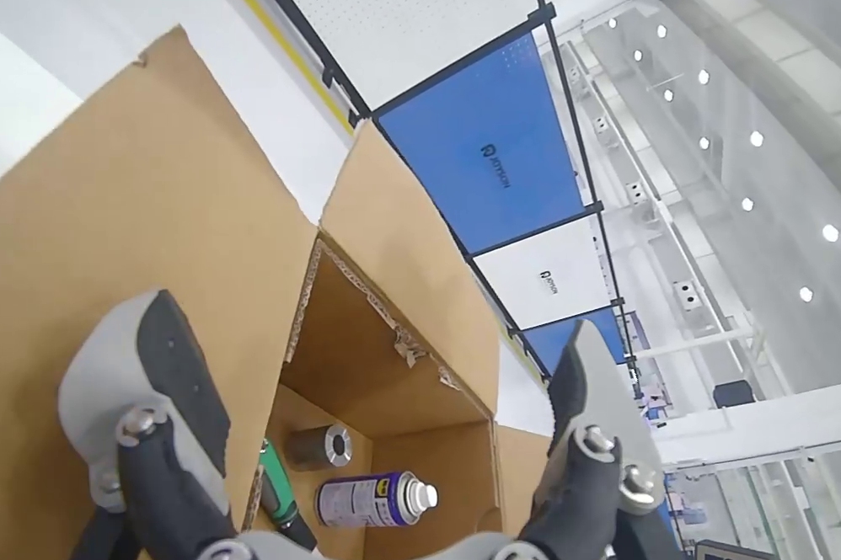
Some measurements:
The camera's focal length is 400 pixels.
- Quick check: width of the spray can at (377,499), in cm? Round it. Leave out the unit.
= 4
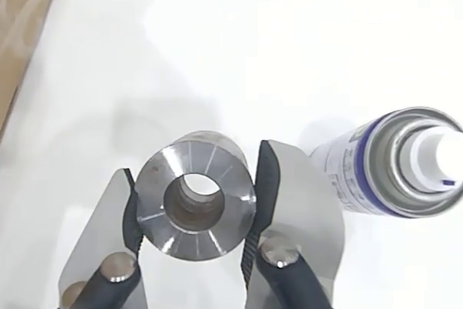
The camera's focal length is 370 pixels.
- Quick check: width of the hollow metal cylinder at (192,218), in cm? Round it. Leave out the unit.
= 4
